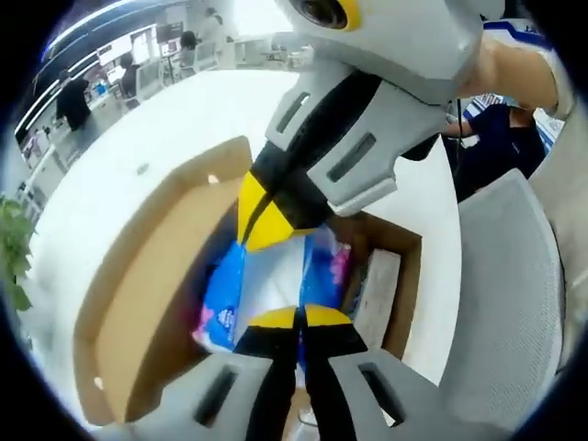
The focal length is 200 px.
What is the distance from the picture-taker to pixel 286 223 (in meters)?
0.10

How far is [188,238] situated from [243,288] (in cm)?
6.7

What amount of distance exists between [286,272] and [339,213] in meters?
0.07

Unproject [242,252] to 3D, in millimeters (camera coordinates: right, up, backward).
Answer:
(-41, -23, -128)

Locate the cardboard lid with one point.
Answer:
(147, 303)

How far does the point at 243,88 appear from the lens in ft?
1.71

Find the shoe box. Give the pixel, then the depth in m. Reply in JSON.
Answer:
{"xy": [404, 276], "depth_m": 0.141}

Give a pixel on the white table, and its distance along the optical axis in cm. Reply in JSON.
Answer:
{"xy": [147, 129], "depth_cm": 38.9}

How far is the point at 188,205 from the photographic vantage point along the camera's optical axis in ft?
0.69

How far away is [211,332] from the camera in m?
0.11

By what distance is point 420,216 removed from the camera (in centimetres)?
26.4

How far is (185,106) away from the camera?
0.46 meters

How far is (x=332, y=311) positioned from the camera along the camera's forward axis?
0.311ft

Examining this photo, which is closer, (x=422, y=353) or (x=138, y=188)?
(x=422, y=353)

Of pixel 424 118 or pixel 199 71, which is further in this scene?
pixel 199 71

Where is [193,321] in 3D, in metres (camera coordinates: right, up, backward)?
(-0.087, -0.082, -0.123)

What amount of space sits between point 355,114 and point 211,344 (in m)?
0.17

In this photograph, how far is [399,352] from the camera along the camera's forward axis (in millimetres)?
93

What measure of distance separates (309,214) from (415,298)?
9.8 cm

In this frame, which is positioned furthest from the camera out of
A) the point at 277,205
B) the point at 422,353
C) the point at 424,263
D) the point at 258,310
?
the point at 424,263
